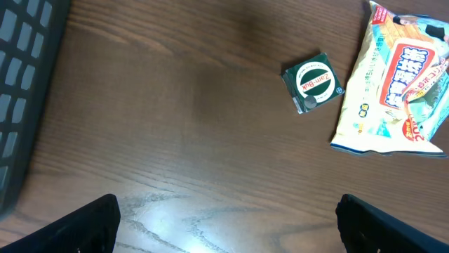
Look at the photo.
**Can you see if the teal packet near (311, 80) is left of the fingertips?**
no

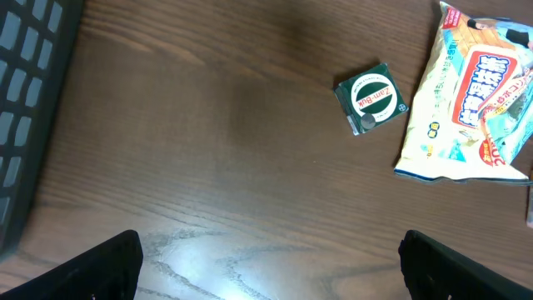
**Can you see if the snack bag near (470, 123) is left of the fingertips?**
no

